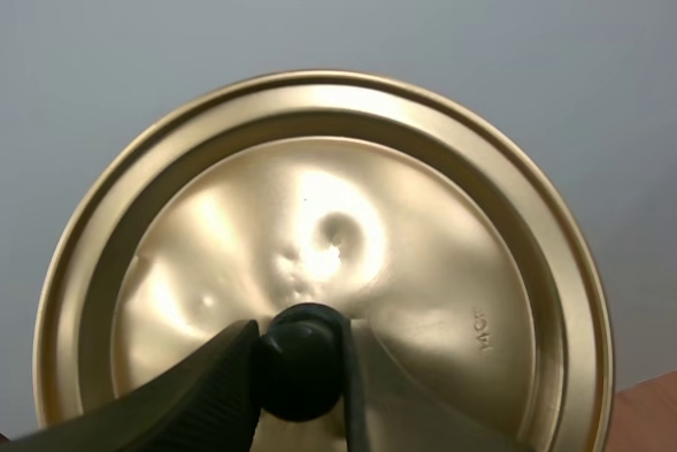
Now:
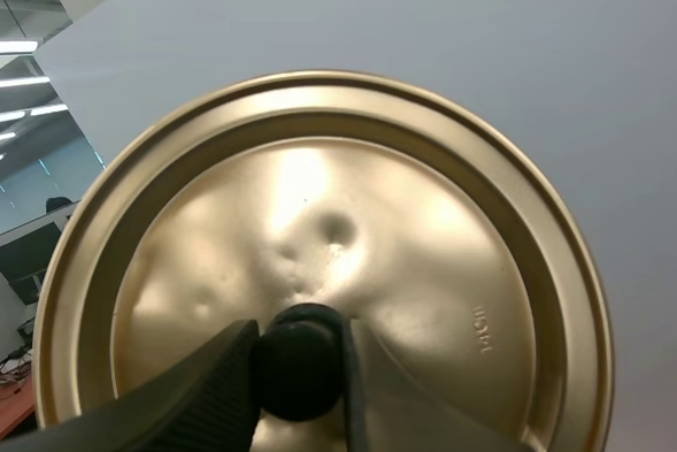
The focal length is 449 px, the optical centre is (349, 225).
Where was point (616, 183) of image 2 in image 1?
hidden
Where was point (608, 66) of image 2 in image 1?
[463, 19]
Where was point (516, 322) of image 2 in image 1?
moved
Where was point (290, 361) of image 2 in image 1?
moved
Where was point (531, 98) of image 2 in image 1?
[378, 59]
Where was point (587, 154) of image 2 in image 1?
hidden
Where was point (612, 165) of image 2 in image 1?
hidden
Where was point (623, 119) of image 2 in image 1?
[481, 85]
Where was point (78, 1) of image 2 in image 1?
out of view
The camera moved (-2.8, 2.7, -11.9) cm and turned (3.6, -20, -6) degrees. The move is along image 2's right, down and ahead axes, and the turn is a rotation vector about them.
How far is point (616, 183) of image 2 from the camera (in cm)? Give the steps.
In image 1: hidden, so can't triangulate
Estimated depth ≈ 45.5 cm
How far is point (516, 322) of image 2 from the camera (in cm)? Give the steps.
In image 1: it moved, so can't triangulate
Estimated depth ≈ 14.2 cm
